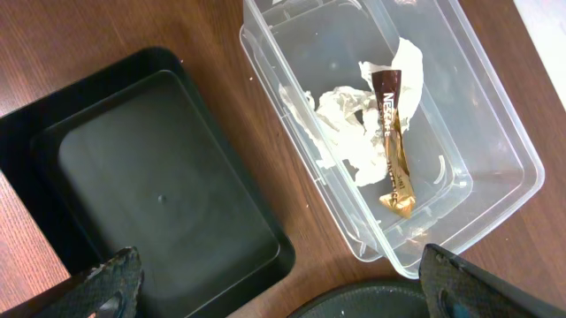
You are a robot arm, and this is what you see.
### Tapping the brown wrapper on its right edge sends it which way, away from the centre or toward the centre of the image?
toward the centre

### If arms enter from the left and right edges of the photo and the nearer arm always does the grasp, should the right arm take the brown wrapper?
yes

